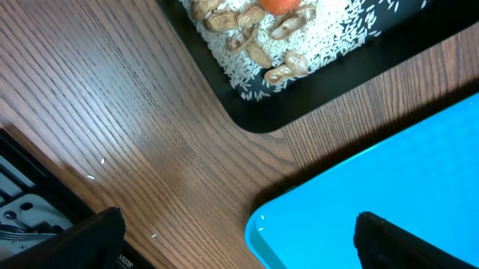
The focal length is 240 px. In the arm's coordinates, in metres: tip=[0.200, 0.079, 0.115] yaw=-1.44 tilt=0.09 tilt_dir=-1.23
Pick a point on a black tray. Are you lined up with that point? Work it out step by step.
Black tray: pixel (416, 32)
Spot straight below the gripper: (226, 113)
Gap right in the picture ≈ 0.133 m
Gap up in the picture ≈ 0.067 m
Picture right, in the arm's axes = (cos(yaw), sin(yaw)) = (cos(-1.44), sin(-1.44)) = (0.130, -0.991)
Picture up, in the arm's axes = (-sin(yaw), cos(yaw)) = (0.991, 0.130)
Move = gap right × picture right + gap up × picture up = 0.133 × (0.130, -0.991) + 0.067 × (0.991, 0.130) = (0.084, -0.123) m
Goal = tip + move = (0.200, 0.079) + (0.084, -0.123) = (0.284, -0.044) m
Length of the move = √(0.084² + (-0.123)²) = 0.149 m
Lined up (within 0.02 m)? 0.149 ≥ 0.02, so no
